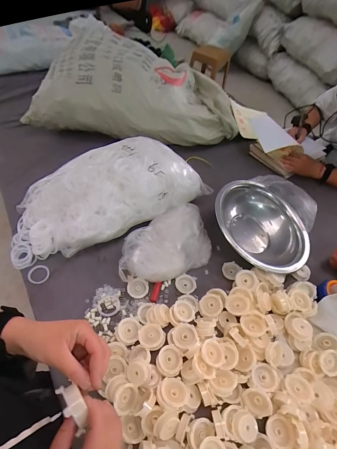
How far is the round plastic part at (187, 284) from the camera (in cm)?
64.7
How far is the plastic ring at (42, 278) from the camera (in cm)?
63.8
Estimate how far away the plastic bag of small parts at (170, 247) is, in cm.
67.5
